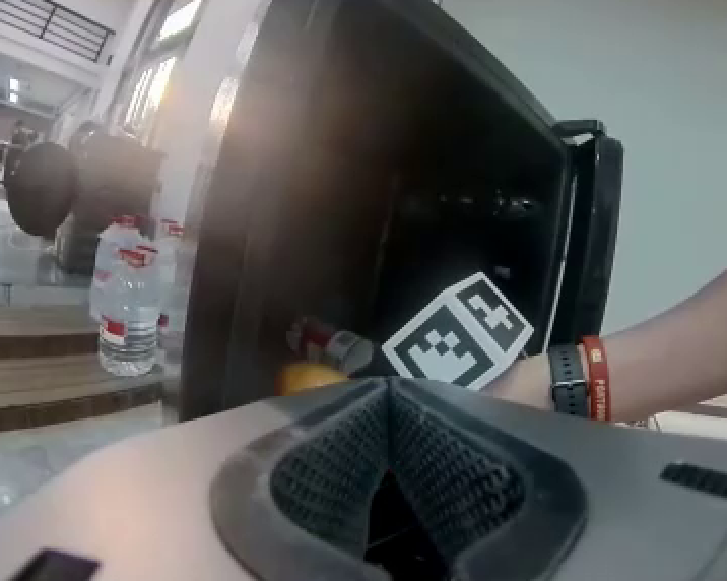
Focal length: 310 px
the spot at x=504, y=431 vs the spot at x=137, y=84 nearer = spot at x=504, y=431
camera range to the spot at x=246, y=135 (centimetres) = 13.0
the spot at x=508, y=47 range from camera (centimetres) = 121.6
